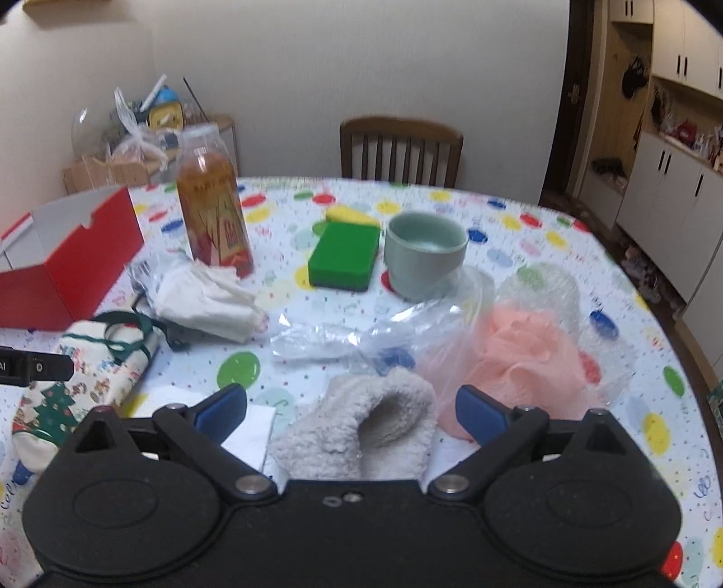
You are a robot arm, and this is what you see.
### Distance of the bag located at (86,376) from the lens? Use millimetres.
241 millimetres, roughly.

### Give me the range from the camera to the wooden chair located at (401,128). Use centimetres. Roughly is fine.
110 centimetres.

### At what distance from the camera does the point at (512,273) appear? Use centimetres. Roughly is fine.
The point at (512,273) sits about 42 centimetres away.

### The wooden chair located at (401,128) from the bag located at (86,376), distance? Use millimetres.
About 1200 millimetres, straight-line.

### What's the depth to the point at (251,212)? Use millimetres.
Maybe 536 millimetres.

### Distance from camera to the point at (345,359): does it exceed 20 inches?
No.

